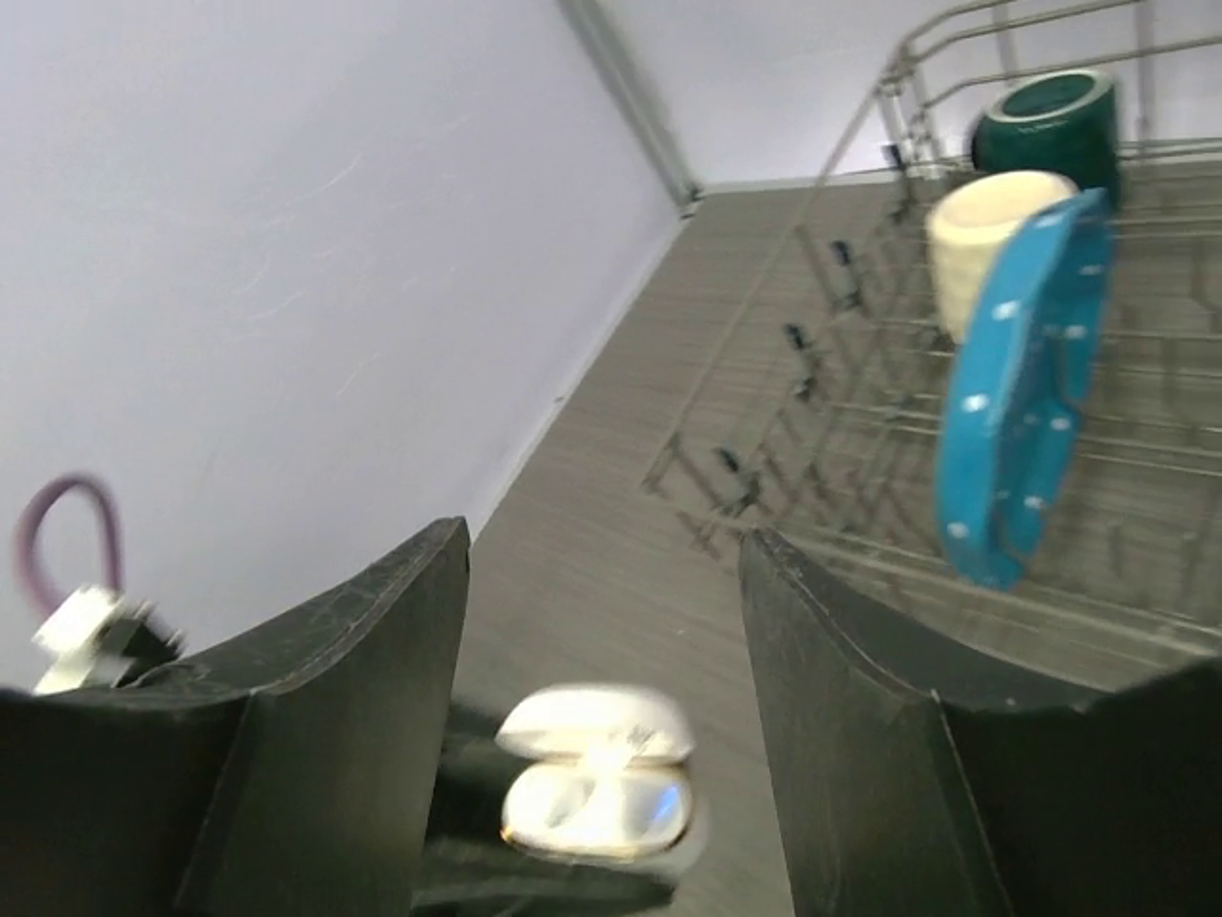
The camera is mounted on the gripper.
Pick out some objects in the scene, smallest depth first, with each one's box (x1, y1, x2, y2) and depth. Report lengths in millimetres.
1. blue plate: [936, 189, 1113, 588]; 395 mm
2. metal dish rack: [643, 0, 1222, 688]; 604 mm

